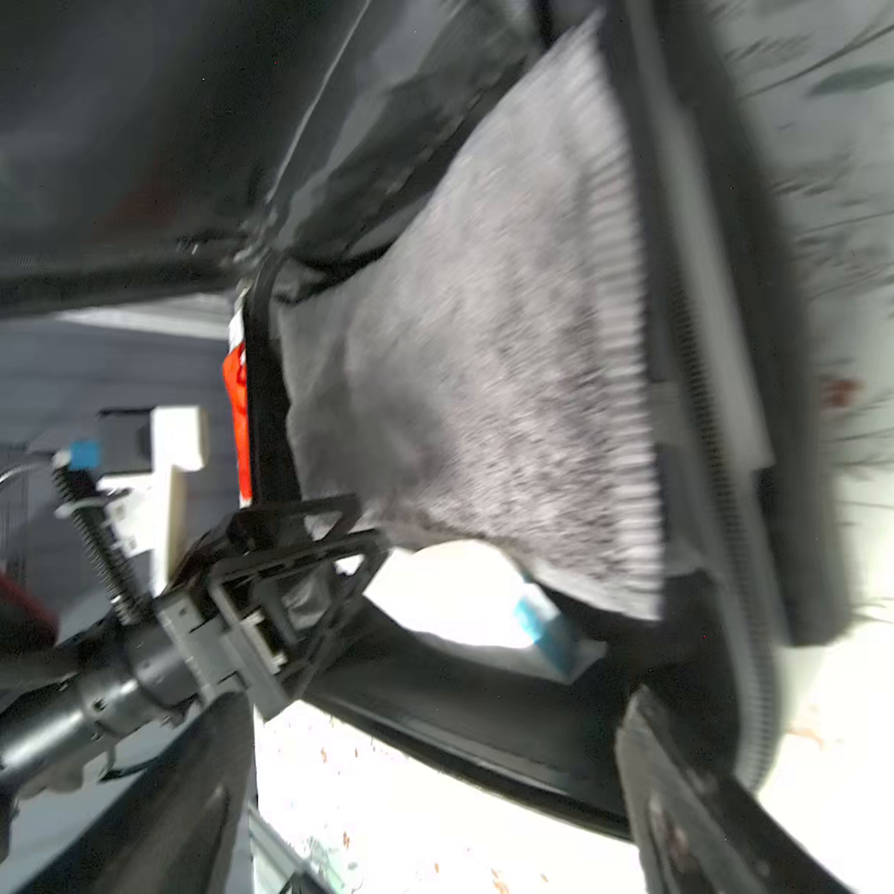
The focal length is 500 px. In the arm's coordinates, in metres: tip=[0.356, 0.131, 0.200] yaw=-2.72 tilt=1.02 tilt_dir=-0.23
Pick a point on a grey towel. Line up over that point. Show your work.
Grey towel: at (491, 371)
Where the gripper would land: (786, 583)
Gap right in the image ≈ -0.099 m
Gap up in the image ≈ 0.090 m
Image right, in the arm's axes = (cos(yaw), sin(yaw)) = (cos(-2.72), sin(-2.72)) = (-0.912, -0.409)
Image up, in the arm's axes = (-sin(yaw), cos(yaw)) = (0.409, -0.912)
Move = gap right × image right + gap up × image up = -0.099 × (-0.912, -0.409) + 0.090 × (0.409, -0.912) = (0.127, -0.042) m
New position = tip + move = (0.356, 0.131) + (0.127, -0.042) = (0.483, 0.089) m
Distance to move = √(0.127² + (-0.042)²) = 0.134 m
Lined up to begin with (within 0.02 m)? 0.134 ≥ 0.02, so no
